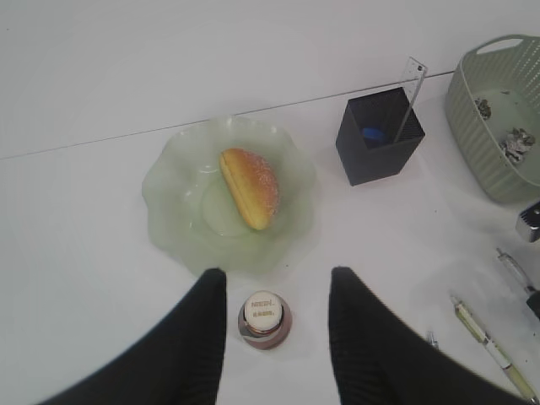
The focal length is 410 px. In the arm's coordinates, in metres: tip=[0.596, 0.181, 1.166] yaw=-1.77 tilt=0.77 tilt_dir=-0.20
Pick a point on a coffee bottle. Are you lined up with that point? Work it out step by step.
Coffee bottle: at (264, 319)
Where the gripper would land if lowered vertically: (271, 346)
Offset right in the picture ≈ -0.007 m
Offset up in the picture ≈ 0.018 m
Picture right, in the arm's axes = (cos(yaw), sin(yaw)) = (cos(-1.77), sin(-1.77)) = (-0.198, -0.980)
Picture up, in the arm's axes = (-sin(yaw), cos(yaw)) = (0.980, -0.198)
Move = offset right × picture right + offset up × picture up = -0.007 × (-0.198, -0.980) + 0.018 × (0.980, -0.198) = (0.019, 0.003) m
Target = tip + move = (0.596, 0.181) + (0.019, 0.003) = (0.615, 0.184) m
Length of the move = √(0.019² + 0.003²) = 0.019 m
Lined up (within 0.02 m)? 0.019 < 0.02, so yes
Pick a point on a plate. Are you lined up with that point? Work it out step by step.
Plate: at (169, 202)
Where the gripper would land if lowered vertically: (271, 346)
Offset right in the picture ≈ -0.132 m
Offset up in the picture ≈ 0.171 m
Picture right, in the arm's axes = (cos(yaw), sin(yaw)) = (cos(-1.77), sin(-1.77)) = (-0.198, -0.980)
Picture up, in the arm's axes = (-sin(yaw), cos(yaw)) = (0.980, -0.198)
Move = offset right × picture right + offset up × picture up = -0.132 × (-0.198, -0.980) + 0.171 × (0.980, -0.198) = (0.194, 0.096) m
Target = tip + move = (0.596, 0.181) + (0.194, 0.096) = (0.790, 0.277) m
Length of the move = √(0.194² + 0.096²) = 0.216 m
Lined up (within 0.02 m)? 0.216 ≥ 0.02, so no
